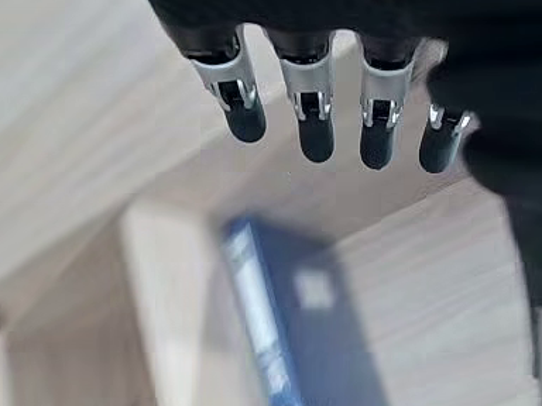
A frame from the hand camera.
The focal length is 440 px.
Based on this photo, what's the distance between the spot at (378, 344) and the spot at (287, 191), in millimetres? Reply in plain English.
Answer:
Around 242 mm.
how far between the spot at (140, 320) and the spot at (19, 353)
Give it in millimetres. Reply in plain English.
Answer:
That's roughly 317 mm.
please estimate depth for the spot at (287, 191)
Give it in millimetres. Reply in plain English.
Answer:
I'd say 397 mm.
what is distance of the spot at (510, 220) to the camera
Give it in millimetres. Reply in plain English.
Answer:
Estimated at 60 mm.
